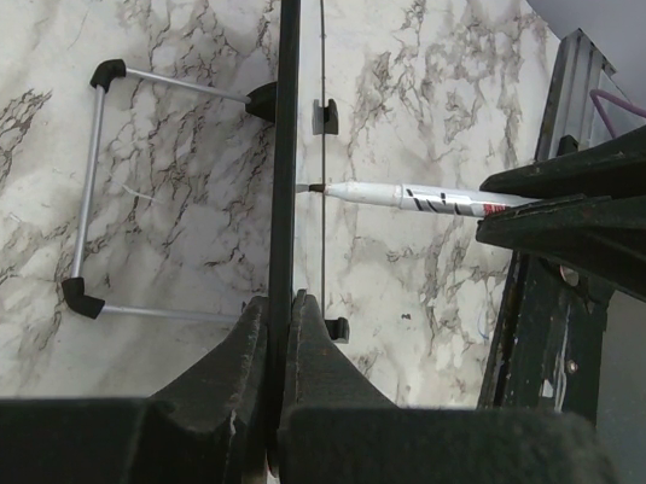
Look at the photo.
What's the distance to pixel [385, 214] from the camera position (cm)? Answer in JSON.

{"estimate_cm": 42}

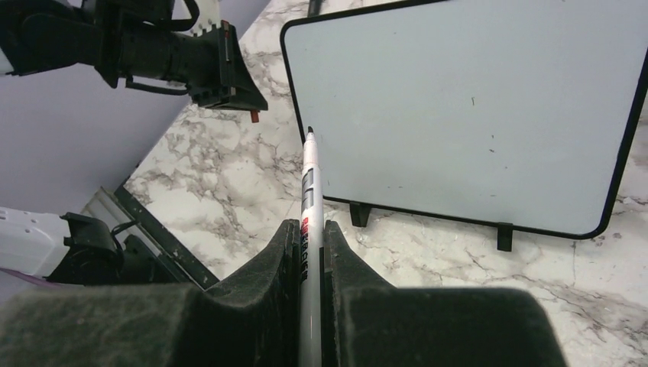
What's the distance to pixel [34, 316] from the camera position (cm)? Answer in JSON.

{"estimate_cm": 3}

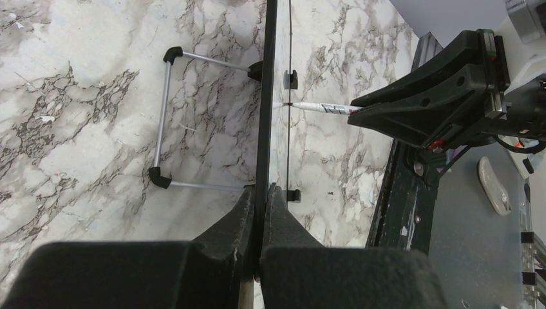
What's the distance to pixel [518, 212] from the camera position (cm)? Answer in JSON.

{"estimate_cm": 78}

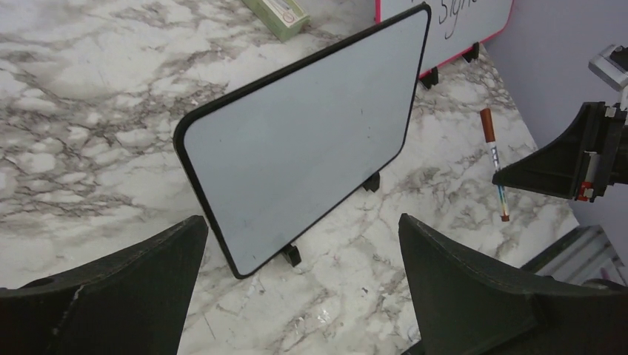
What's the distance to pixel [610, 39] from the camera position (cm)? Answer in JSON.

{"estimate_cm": 56}

